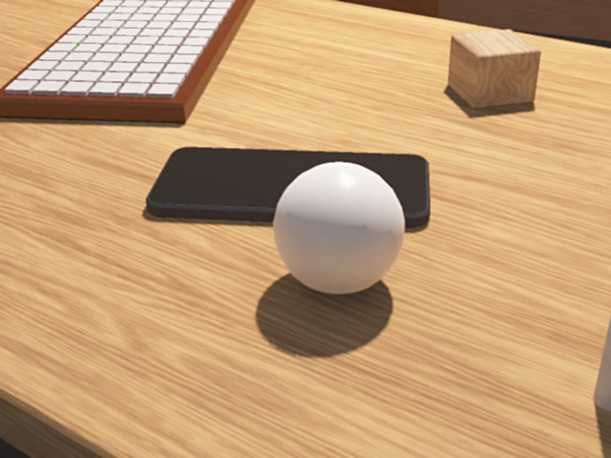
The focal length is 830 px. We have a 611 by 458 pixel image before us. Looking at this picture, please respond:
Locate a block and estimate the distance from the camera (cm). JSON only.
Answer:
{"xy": [494, 68], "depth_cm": 53.0}

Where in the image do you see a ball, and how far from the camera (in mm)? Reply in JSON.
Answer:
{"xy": [339, 228], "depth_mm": 332}

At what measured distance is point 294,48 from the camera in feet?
2.137

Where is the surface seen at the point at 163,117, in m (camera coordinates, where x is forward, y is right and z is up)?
(0.527, -0.090, 0.070)

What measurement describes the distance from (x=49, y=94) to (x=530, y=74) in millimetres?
312

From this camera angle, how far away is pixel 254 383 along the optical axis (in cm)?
31.9

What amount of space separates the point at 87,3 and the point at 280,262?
0.479 meters

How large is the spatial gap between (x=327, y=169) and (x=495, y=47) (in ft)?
0.786

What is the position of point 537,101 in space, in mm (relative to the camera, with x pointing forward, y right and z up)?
(552, 154, 85)

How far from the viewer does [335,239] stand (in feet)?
1.092

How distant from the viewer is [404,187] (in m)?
0.434

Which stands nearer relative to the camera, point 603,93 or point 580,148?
point 580,148

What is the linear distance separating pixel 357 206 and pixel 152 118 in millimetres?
235

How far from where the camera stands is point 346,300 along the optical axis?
0.364 metres

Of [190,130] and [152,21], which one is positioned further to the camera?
[152,21]

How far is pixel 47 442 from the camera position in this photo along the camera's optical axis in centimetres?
31.0

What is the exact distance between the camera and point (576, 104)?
0.546m

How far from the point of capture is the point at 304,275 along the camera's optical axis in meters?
0.347
